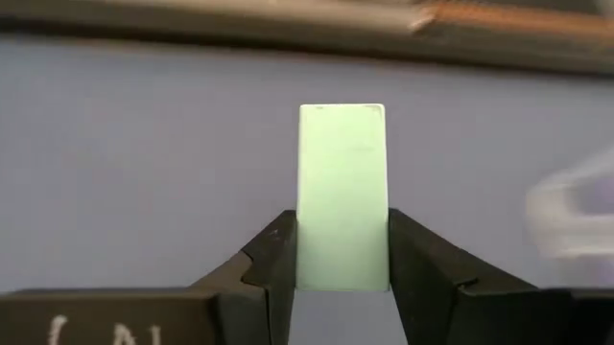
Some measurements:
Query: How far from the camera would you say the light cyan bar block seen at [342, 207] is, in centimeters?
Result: Roughly 9.7 cm.
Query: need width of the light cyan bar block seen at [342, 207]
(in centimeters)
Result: Something like 2.8 cm.
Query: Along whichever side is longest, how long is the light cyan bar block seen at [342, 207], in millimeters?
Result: About 60 mm.
